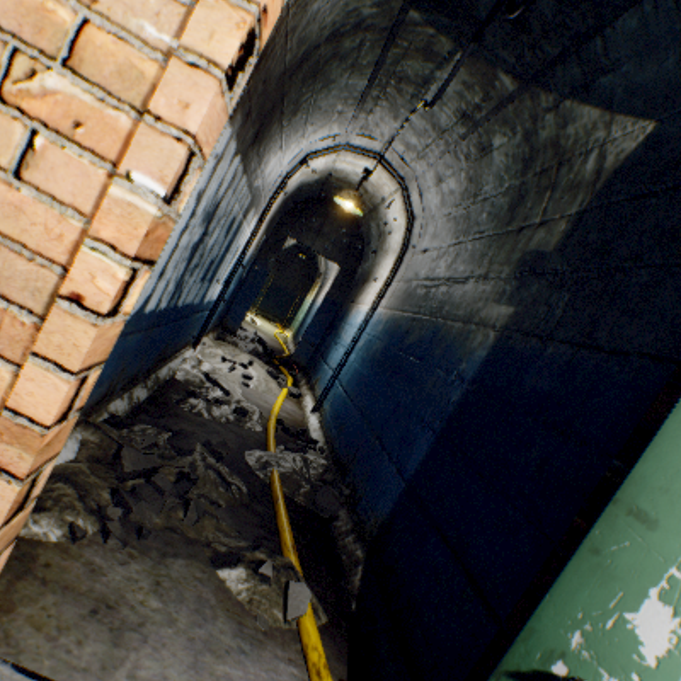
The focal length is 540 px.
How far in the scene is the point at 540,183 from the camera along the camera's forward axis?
11.4ft

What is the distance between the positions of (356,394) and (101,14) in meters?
4.48

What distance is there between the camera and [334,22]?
10.8 feet

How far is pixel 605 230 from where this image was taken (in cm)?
257

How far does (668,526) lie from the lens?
994 mm

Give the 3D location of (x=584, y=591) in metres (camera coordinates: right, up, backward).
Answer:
(0.48, -0.50, -1.07)

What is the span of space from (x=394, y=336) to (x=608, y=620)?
416cm

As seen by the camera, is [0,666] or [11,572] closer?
[0,666]

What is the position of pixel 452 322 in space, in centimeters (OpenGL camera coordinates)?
(75, 10, -382)

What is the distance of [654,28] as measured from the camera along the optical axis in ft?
8.14

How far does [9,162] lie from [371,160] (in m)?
6.24

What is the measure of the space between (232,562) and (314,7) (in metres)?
2.69

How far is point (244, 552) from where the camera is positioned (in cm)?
239

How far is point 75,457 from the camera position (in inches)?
97.0

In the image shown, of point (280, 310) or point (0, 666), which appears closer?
point (0, 666)

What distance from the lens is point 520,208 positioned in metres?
3.67

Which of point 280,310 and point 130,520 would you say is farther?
point 280,310

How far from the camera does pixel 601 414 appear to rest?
189cm

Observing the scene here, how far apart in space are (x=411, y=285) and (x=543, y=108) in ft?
7.72

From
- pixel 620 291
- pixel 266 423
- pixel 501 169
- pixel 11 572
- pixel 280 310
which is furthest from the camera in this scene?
pixel 280 310

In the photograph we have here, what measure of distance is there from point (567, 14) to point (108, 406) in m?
3.11

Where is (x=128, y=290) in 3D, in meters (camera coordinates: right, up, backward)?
(-0.39, 0.09, -1.00)

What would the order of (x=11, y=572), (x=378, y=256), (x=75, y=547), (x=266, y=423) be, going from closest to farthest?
(x=11, y=572) → (x=75, y=547) → (x=266, y=423) → (x=378, y=256)
